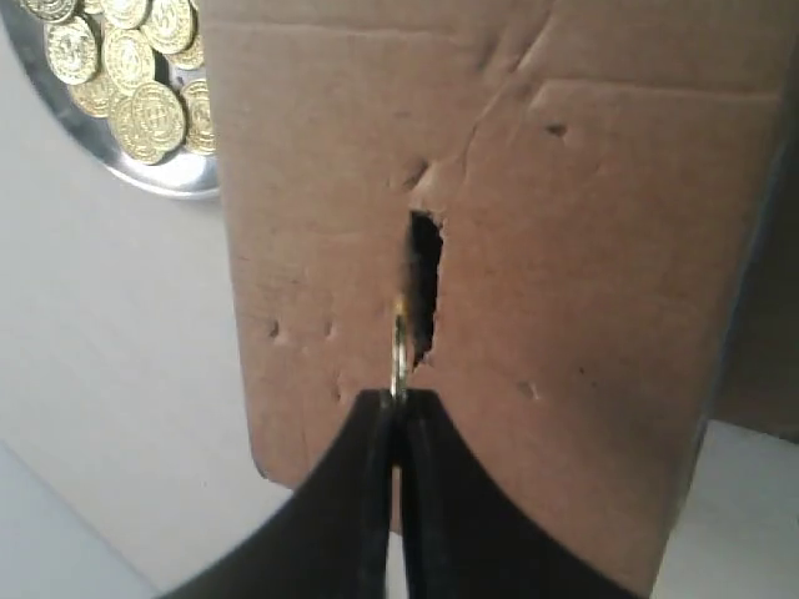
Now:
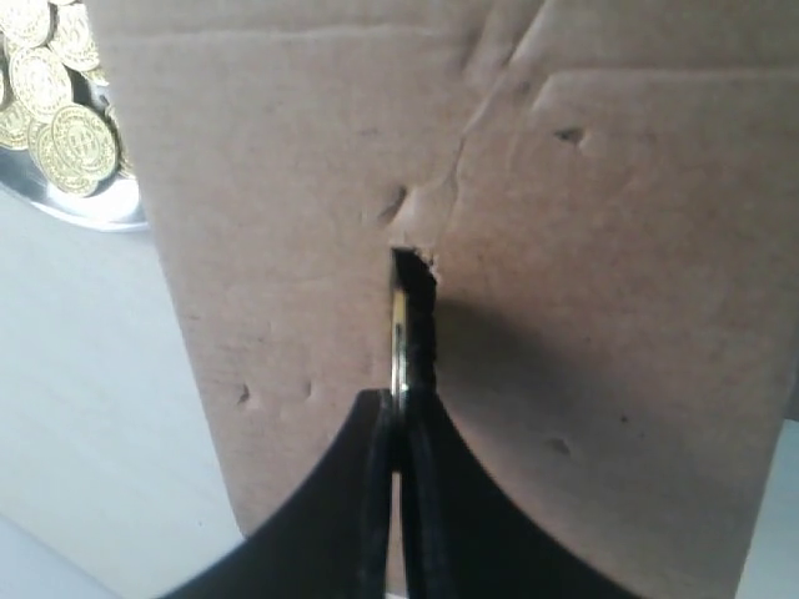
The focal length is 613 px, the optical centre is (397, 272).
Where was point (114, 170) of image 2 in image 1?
[179, 143]
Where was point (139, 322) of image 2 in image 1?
[181, 284]
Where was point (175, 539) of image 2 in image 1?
[183, 495]
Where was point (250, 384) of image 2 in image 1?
[280, 321]
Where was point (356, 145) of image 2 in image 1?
[392, 124]
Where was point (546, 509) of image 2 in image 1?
[512, 448]
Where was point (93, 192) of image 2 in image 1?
[158, 161]
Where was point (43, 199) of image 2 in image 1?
[114, 163]
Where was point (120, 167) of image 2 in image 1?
[185, 142]
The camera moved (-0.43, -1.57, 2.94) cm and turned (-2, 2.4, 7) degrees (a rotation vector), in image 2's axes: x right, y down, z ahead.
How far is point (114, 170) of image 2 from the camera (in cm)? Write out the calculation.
In image 1: (179, 143)
Lens distortion: small
With the camera's turn undone = (179, 143) rotated by (2, -2.4, -7) degrees = (132, 148)
Disparity in y = 148 - 170 = -22 px
Pixels from centre = 148 - 272 = -124 px
Depth = (focal length * move down - pixels from centre * move ahead) / disparity = (613 * (-1.57) - (-124) * 2.94) / (-22) = (-962.41 - (-364.56)) / (-22) = -597.85 / (-22) = 27.2 cm
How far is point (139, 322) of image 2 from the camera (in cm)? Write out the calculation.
In image 1: (181, 284)
Lens distortion: small
With the camera's turn undone = (181, 284) rotated by (2, -2.4, -7) degrees = (154, 291)
Disparity in y = 291 - 322 = -31 px
Pixels from centre = 291 - 272 = 19 px
Depth = (focal length * move down - pixels from centre * move ahead) / disparity = (613 * (-1.57) - 19 * 2.94) / (-31) = (-962.41 - 55.86) / (-31) = -1018.27 / (-31) = 32.8 cm
